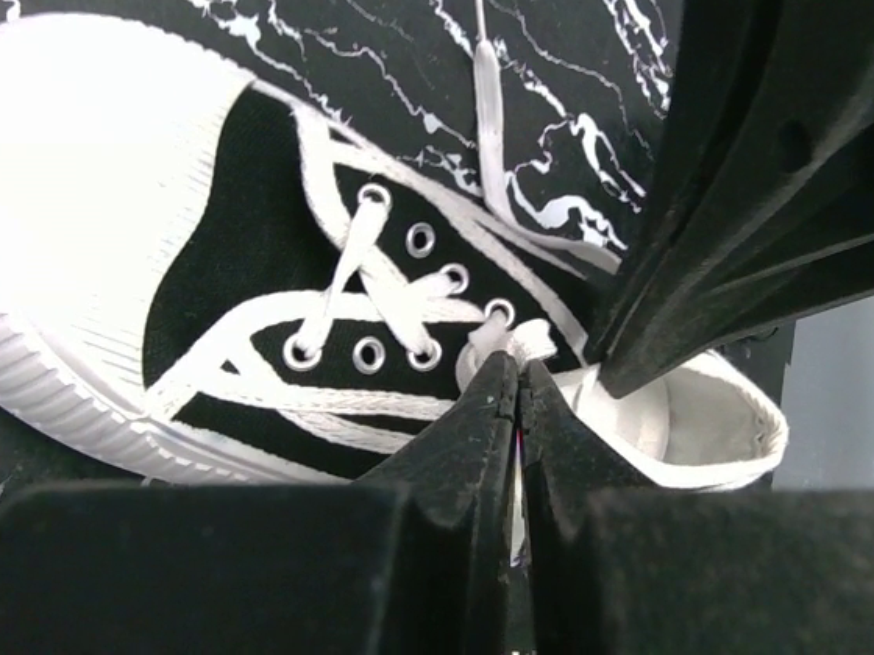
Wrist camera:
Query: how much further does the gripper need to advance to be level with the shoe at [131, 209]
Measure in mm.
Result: 14
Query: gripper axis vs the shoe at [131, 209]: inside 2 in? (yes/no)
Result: no
